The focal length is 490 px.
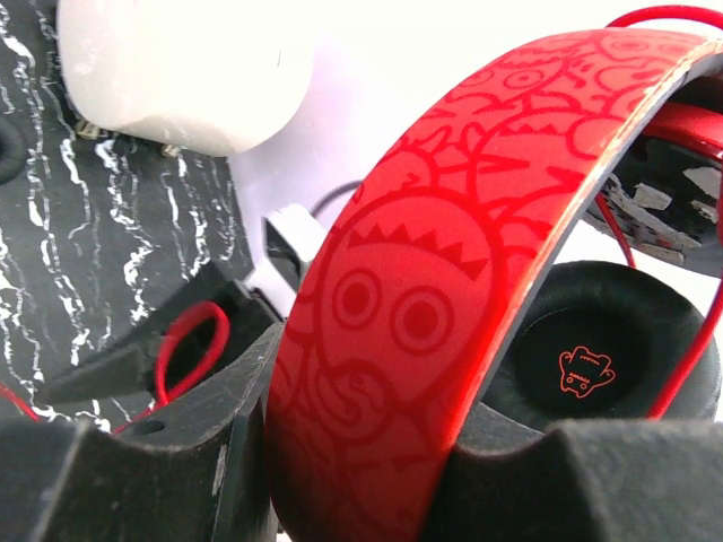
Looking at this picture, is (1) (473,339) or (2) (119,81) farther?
(2) (119,81)

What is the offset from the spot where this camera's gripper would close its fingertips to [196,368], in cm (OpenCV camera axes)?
(-9.4, 4.1, 14.9)

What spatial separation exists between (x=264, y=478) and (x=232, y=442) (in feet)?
0.09

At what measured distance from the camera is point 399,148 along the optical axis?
0.09 m

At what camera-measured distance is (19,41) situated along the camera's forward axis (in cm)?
51.6

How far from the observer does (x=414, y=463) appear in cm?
6.8

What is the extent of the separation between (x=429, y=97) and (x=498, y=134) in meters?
0.67

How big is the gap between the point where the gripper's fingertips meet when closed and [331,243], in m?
0.07

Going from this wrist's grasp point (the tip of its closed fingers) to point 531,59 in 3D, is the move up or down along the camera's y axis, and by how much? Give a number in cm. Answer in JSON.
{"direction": "up", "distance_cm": 5.7}

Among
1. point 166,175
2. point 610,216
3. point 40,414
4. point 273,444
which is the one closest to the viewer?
point 273,444

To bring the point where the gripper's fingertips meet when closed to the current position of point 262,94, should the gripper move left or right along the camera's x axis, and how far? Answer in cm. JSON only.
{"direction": "left", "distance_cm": 10.1}

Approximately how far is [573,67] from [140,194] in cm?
63.6

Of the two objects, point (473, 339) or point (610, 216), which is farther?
point (610, 216)

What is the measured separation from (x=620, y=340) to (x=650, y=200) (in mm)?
53

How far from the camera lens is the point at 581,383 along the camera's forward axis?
0.569 feet

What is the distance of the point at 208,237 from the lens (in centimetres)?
72.6

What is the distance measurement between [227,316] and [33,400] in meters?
0.30

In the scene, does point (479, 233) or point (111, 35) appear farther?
point (111, 35)

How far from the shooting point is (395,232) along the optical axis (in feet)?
0.25

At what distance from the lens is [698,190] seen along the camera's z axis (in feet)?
0.44

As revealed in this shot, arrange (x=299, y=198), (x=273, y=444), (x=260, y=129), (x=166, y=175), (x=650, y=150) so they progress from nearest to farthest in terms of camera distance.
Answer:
(x=273, y=444) < (x=650, y=150) < (x=260, y=129) < (x=166, y=175) < (x=299, y=198)

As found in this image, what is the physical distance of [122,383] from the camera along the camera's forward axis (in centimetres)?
27.6

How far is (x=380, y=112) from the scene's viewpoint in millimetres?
733

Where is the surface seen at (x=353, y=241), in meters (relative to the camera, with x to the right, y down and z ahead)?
(-0.001, -0.005, 0.080)

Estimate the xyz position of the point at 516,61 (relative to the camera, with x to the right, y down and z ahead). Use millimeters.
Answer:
(28, -38, 90)

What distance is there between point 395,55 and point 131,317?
0.51 metres

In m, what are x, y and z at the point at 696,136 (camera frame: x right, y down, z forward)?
(0.081, -0.033, 0.121)
